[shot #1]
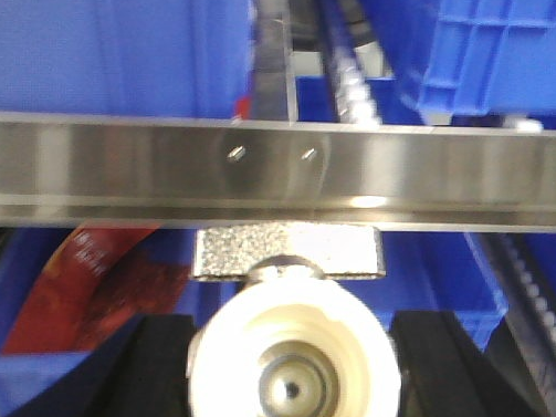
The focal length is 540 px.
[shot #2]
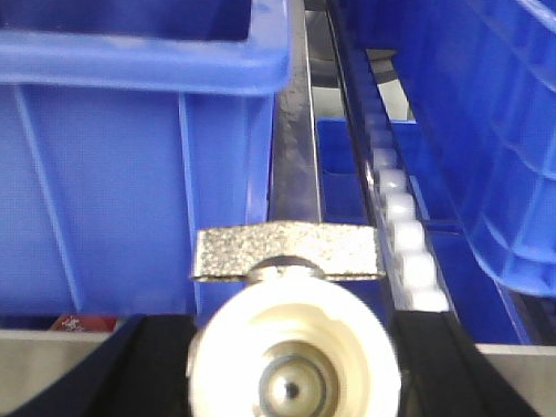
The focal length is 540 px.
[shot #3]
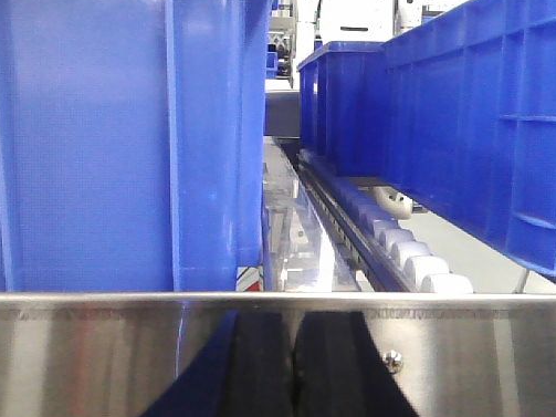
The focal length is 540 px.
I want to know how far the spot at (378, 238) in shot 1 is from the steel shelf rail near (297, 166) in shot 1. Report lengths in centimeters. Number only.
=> 29.6
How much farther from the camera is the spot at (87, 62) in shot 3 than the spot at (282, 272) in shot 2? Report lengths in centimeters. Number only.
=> 10.7
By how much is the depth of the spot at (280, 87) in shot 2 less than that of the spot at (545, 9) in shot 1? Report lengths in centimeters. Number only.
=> 16.9
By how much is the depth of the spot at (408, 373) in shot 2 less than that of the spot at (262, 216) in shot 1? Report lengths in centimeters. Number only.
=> 34.5
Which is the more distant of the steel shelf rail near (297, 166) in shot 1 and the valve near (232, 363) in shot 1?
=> steel shelf rail
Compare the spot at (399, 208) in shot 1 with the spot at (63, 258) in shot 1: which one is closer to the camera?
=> spot at (399, 208) in shot 1
